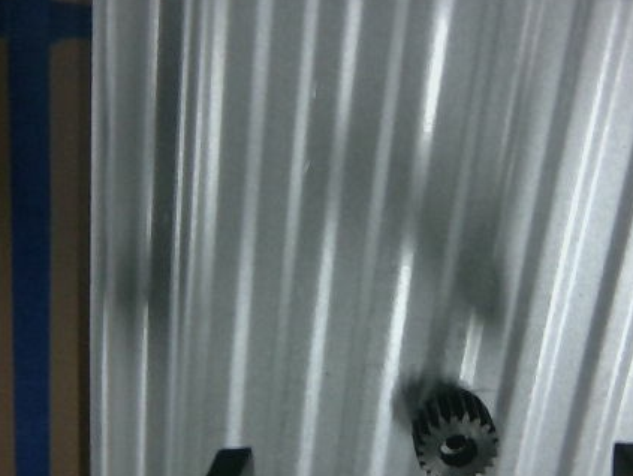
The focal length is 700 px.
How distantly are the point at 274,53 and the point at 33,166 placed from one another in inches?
2.62

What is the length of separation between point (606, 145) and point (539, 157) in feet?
0.053

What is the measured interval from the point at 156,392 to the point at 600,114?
0.134m

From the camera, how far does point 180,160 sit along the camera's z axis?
0.564 ft

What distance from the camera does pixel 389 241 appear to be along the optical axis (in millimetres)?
173

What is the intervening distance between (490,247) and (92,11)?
4.31 inches

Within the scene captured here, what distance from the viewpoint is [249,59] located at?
0.534 feet

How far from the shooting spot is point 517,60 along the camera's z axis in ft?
0.511

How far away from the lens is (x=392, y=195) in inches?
6.65

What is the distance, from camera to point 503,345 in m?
0.178

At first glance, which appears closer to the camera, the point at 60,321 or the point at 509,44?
the point at 509,44

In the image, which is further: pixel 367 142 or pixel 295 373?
pixel 295 373

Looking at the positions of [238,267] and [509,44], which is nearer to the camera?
[509,44]

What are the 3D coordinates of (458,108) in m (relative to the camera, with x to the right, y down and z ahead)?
(0.033, -0.030, 0.161)

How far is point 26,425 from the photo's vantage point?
0.659 feet

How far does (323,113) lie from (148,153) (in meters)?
0.044

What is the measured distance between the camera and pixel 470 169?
0.541 ft

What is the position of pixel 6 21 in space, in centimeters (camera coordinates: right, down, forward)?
(-7.2, -5.0, 16.7)

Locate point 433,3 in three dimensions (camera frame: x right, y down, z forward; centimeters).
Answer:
(2.6, -5.3, 15.4)

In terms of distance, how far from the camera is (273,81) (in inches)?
6.44
